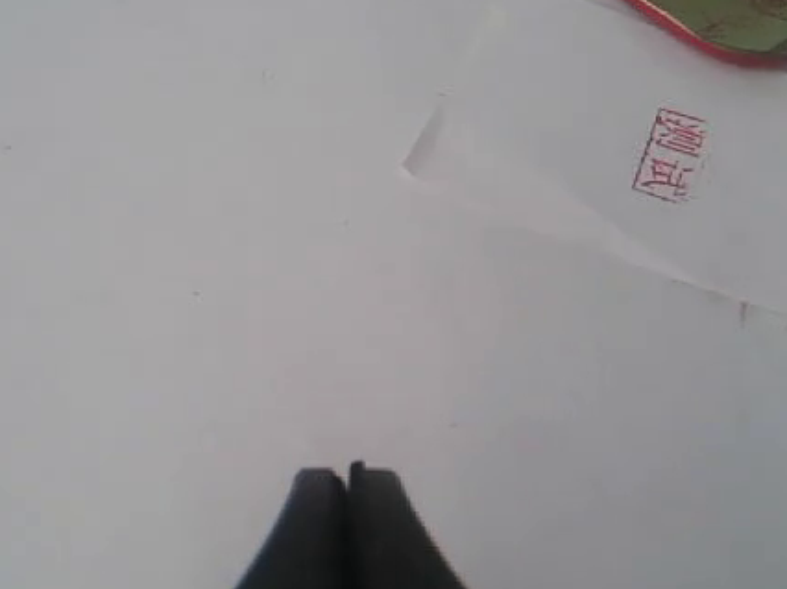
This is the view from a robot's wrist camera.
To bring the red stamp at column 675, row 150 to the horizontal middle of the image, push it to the left.
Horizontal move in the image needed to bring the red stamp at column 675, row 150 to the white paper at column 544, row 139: left.
